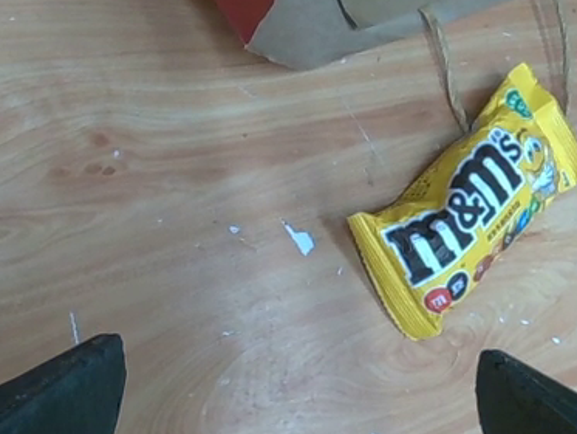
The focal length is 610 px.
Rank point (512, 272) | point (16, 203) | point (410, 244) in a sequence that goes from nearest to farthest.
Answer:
point (16, 203), point (410, 244), point (512, 272)

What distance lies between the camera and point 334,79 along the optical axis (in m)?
0.263

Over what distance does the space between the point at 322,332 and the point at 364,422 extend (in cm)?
4.2

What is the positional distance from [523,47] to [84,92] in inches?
8.34

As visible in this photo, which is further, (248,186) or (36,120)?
(248,186)

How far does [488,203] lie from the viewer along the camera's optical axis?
247 mm

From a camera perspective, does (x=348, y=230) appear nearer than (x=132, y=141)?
No

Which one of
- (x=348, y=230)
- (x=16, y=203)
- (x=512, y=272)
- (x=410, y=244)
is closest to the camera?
(x=16, y=203)

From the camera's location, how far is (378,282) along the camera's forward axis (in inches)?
9.67

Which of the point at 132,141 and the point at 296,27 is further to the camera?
the point at 296,27

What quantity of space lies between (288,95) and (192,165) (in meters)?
0.051

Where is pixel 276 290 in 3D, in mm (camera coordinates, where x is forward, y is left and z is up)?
(238, 5, -29)

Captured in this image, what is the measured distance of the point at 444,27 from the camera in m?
0.290

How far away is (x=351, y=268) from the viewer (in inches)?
9.93

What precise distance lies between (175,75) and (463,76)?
136mm

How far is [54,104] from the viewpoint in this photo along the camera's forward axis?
21.9 centimetres

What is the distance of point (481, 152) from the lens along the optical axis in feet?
0.836

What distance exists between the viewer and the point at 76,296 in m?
0.211

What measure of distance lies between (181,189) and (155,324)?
5.1cm

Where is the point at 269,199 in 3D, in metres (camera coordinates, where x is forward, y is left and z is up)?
(0.244, 0.007, 0.007)

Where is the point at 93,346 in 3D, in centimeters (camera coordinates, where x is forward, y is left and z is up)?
(13.4, 4.4, -2.9)

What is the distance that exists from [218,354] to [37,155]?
9.6cm

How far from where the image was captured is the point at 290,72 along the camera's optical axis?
0.841 feet
